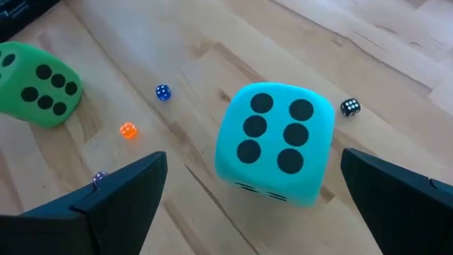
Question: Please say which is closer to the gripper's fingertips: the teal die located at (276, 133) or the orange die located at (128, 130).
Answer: The teal die.

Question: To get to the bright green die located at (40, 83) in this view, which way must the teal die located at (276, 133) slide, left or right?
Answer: Left.

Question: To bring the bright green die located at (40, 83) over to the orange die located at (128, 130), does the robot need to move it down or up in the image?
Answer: Down.

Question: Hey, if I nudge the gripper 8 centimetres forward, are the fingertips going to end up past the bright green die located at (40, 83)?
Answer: No.

